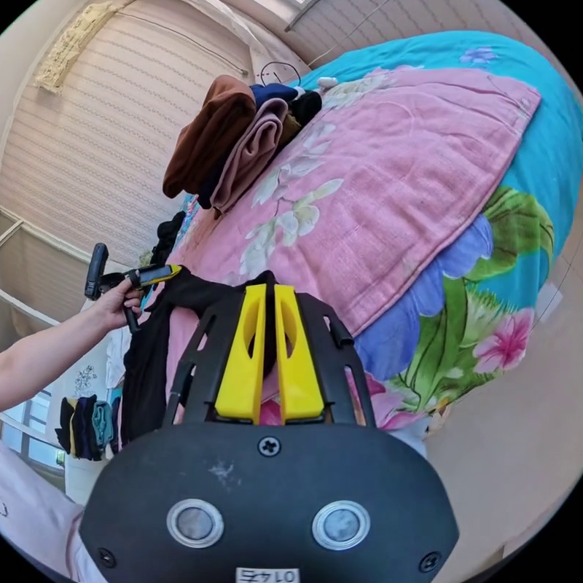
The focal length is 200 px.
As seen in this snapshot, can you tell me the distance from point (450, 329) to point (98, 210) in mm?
2480

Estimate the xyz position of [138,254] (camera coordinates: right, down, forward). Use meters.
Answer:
(-1.673, -0.401, 1.816)

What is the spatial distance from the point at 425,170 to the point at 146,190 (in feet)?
7.065

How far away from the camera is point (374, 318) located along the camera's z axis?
12.6 centimetres

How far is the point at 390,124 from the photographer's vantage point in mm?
157

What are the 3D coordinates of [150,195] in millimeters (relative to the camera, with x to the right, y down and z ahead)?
(-1321, -912, 1511)

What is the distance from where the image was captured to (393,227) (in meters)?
0.125

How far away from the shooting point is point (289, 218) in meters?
0.218

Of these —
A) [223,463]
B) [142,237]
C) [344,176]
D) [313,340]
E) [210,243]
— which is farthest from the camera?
[142,237]

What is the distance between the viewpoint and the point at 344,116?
233 mm

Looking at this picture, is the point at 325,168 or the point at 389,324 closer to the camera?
the point at 389,324

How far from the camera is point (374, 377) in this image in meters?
0.131

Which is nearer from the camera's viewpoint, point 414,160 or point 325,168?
point 414,160

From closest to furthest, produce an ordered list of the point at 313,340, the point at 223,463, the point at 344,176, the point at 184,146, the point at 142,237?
the point at 223,463, the point at 313,340, the point at 344,176, the point at 184,146, the point at 142,237

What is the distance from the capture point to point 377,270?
128 mm

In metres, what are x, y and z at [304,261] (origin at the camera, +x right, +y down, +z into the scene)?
(0.012, -0.026, 0.177)

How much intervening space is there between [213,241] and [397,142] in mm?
357

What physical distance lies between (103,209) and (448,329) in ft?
8.015

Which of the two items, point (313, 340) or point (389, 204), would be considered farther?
point (389, 204)

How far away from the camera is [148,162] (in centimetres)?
130.7

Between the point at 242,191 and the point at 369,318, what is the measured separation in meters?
0.374

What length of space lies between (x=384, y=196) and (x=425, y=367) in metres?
0.126

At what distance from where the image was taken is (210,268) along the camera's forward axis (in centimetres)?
35.2
